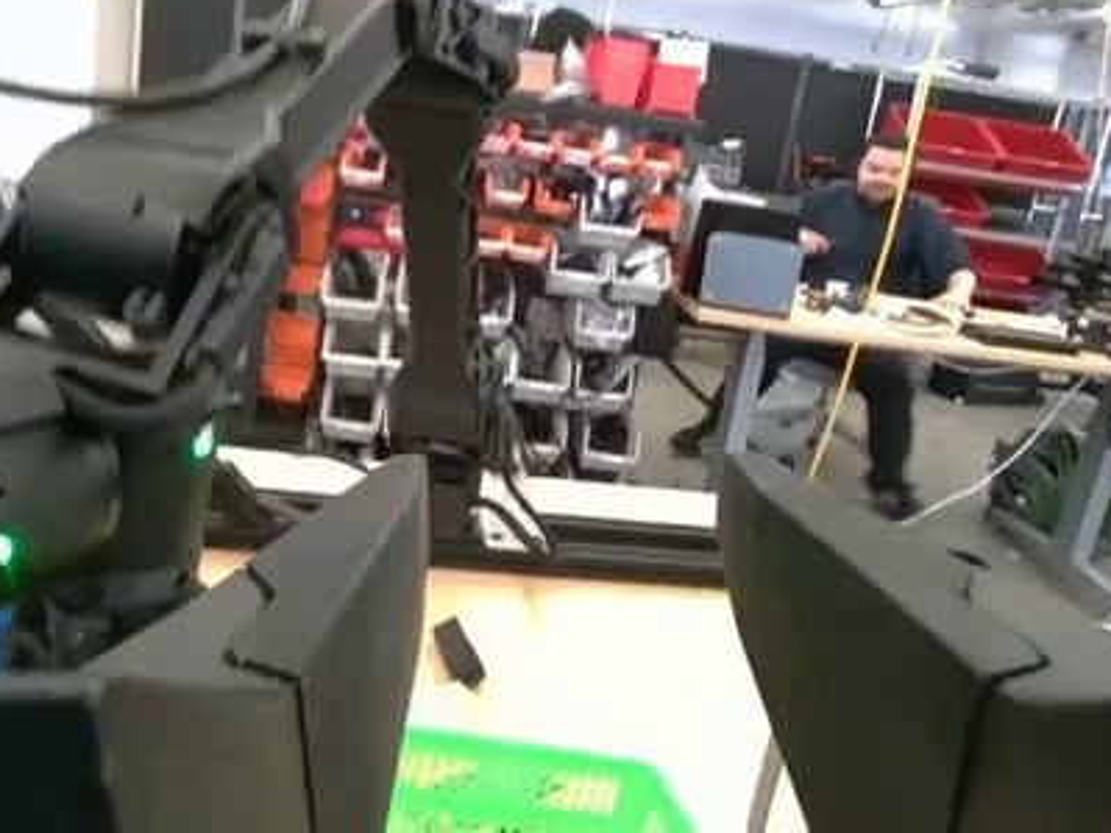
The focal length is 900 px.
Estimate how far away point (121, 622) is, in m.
0.27
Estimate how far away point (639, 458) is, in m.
3.32
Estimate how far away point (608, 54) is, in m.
2.18
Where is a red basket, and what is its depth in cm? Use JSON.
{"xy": [1045, 154], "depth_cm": 477.2}
